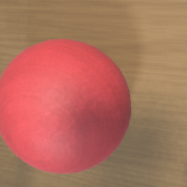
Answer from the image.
**Along the viewing direction, how far away is the ball located at [62, 106]? Round it. Tell me briefly.**
Roughly 10 centimeters.

**Say which is nearer to the lens: the spot at [63, 125] or the spot at [157, 119]. Answer in a sentence.**
The closer one is the spot at [63, 125].

**Distance between the ball located at [62, 106] and the spot at [2, 8] please
Round it. Tell me briefly.**
9 centimeters

**I want to know how far the spot at [164, 177] is from the camera. Round it. Tell me briefly.**
Maybe 17 centimeters.

**Estimate how far the spot at [63, 125] lies from the spot at [157, 119] in the physical scene. Round it. Tell me briefly.**
Close to 8 centimeters.

**Could you estimate how far the spot at [2, 8] is from the camera? Round it. Tell me briefly.**
Maybe 16 centimeters.

